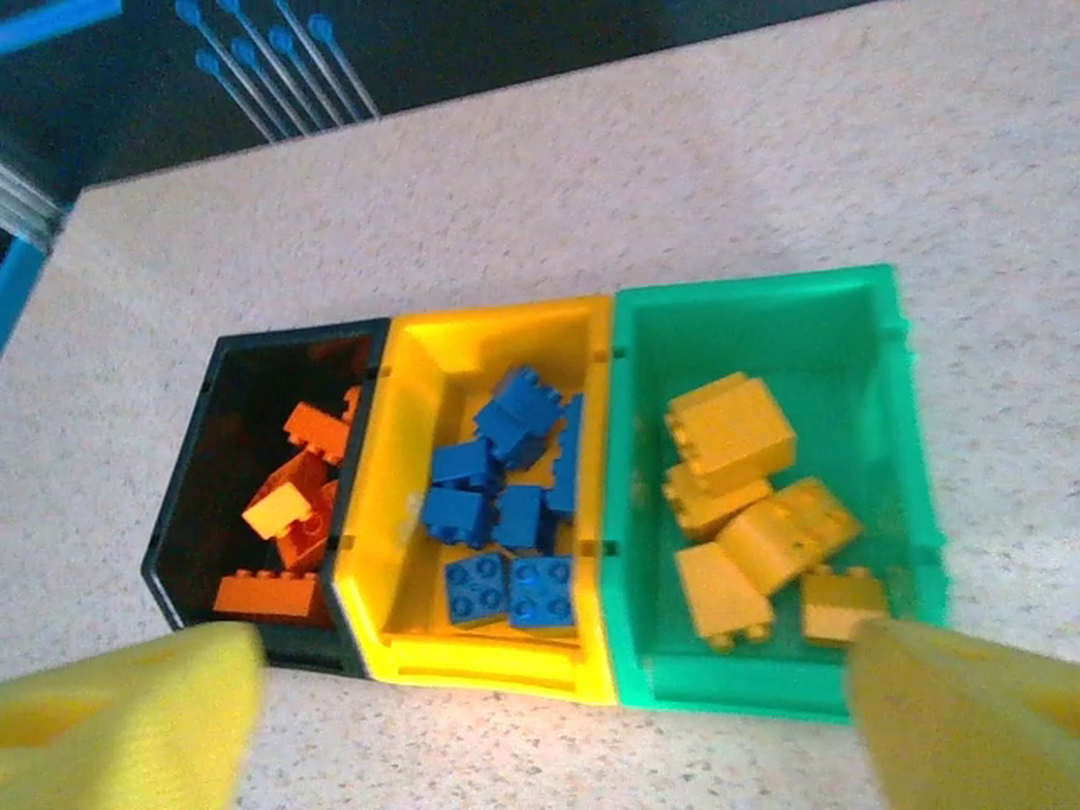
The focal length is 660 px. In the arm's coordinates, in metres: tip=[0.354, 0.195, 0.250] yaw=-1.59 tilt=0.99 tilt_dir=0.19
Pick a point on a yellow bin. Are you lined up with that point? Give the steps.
Yellow bin: pixel (490, 650)
Spot straight below the gripper: (717, 731)
Error right in the image ≈ -0.090 m
Error up in the image ≈ 0.033 m
Image right, in the arm's axes = (cos(yaw), sin(yaw)) = (cos(-1.59), sin(-1.59)) = (-0.019, -1.000)
Image up, in the arm's axes = (-sin(yaw), cos(yaw)) = (1.000, -0.019)
Move = error right × image right + error up × image up = -0.090 × (-0.019, -1.000) + 0.033 × (1.000, -0.019) = (0.035, 0.089) m
Target = tip + move = (0.354, 0.195) + (0.035, 0.089) = (0.389, 0.284) m
Length of the move = √(0.035² + 0.089²) = 0.096 m
Lined up (within 0.02 m)? 0.096 ≥ 0.02, so no
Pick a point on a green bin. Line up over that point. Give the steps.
Green bin: pixel (743, 675)
Spot straight below the gripper: (717, 731)
Error right in the image ≈ 0.017 m
Error up in the image ≈ 0.018 m
Image right, in the arm's axes = (cos(yaw), sin(yaw)) = (cos(-1.59), sin(-1.59)) = (-0.019, -1.000)
Image up, in the arm's axes = (-sin(yaw), cos(yaw)) = (1.000, -0.019)
Move = error right × image right + error up × image up = 0.017 × (-0.019, -1.000) + 0.018 × (1.000, -0.019) = (0.018, -0.017) m
Target = tip + move = (0.354, 0.195) + (0.018, -0.017) = (0.372, 0.178) m
Length of the move = √(0.018² + (-0.017)²) = 0.025 m
Lined up to begin with (within 0.02 m)? 0.025 ≥ 0.02, so no
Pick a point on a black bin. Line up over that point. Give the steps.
Black bin: pixel (186, 490)
Spot straight below the gripper: (717, 731)
Error right in the image ≈ -0.255 m
Error up in the image ≈ 0.120 m
Image right, in the arm's axes = (cos(yaw), sin(yaw)) = (cos(-1.59), sin(-1.59)) = (-0.019, -1.000)
Image up, in the arm's axes = (-sin(yaw), cos(yaw)) = (1.000, -0.019)
Move = error right × image right + error up × image up = -0.255 × (-0.019, -1.000) + 0.120 × (1.000, -0.019) = (0.125, 0.253) m
Target = tip + move = (0.354, 0.195) + (0.125, 0.253) = (0.479, 0.448) m
Length of the move = √(0.125² + 0.253²) = 0.282 m
Lined up to begin with (within 0.02 m)? 0.282 ≥ 0.02, so no
